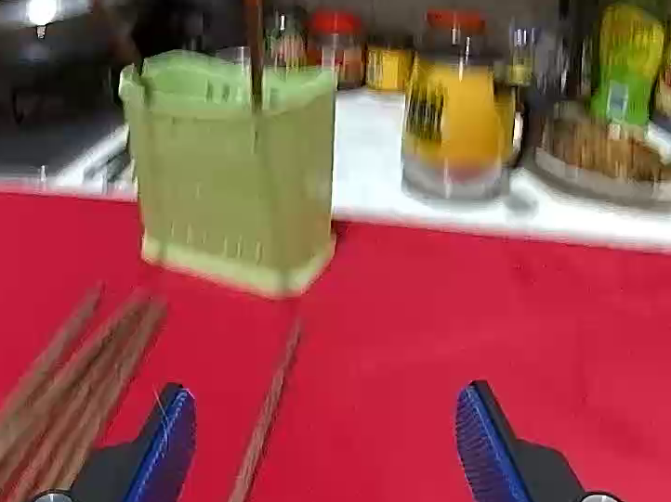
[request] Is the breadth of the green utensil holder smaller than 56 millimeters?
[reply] no
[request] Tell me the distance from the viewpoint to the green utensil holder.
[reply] about 365 millimeters
